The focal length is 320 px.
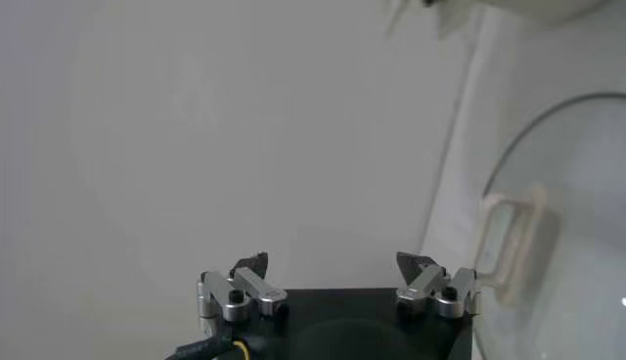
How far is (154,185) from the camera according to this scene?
0.693m

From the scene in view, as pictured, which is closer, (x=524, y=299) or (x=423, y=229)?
(x=524, y=299)

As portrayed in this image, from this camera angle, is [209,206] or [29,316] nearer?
[209,206]

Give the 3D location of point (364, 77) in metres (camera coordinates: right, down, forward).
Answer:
(0.094, -0.205, 0.625)

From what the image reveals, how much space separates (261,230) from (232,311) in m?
0.550

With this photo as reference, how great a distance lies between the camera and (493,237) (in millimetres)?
293

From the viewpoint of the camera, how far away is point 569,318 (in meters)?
0.260

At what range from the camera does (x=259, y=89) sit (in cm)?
64.2

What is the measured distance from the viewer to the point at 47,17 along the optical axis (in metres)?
0.641

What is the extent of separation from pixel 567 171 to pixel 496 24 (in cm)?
33.5

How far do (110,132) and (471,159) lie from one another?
70.7 centimetres

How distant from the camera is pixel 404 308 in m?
0.158

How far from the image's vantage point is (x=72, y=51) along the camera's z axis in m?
0.651

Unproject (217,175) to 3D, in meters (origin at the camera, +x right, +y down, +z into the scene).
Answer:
(-0.209, -0.016, 0.682)

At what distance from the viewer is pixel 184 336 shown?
2.475ft

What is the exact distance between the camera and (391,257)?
2.212 feet

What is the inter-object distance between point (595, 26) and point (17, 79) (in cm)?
95.7

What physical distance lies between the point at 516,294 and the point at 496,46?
0.385m

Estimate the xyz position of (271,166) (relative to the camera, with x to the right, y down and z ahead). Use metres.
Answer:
(-0.093, -0.034, 0.670)

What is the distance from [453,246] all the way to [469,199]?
79mm

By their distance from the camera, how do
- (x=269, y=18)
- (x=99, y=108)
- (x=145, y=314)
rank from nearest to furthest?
1. (x=269, y=18)
2. (x=99, y=108)
3. (x=145, y=314)

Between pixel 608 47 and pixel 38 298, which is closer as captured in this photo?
pixel 608 47

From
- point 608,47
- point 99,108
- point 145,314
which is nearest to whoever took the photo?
point 608,47
